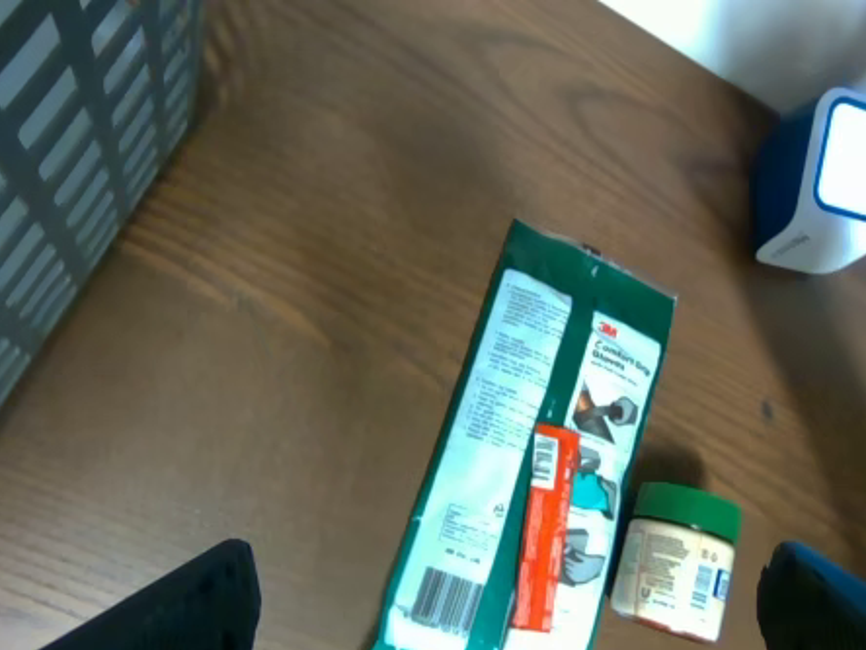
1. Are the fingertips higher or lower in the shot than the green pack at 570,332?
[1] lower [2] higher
1
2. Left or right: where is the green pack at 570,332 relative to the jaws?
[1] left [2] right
2
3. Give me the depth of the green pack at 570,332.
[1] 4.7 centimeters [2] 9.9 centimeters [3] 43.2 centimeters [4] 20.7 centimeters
3
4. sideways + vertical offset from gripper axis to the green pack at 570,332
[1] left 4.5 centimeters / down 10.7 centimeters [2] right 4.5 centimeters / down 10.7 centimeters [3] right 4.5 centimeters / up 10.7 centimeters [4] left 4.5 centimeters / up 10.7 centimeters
2
